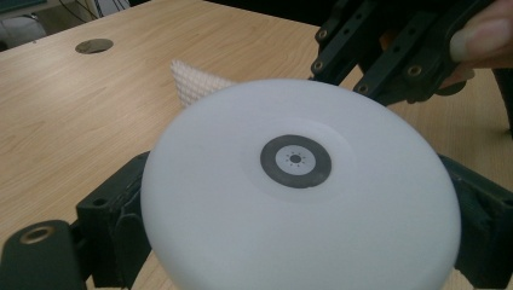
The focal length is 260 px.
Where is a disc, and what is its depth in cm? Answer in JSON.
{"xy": [298, 199], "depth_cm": 5.8}
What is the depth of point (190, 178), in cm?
6.3
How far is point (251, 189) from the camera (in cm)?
6.0
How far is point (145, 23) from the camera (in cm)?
43.8
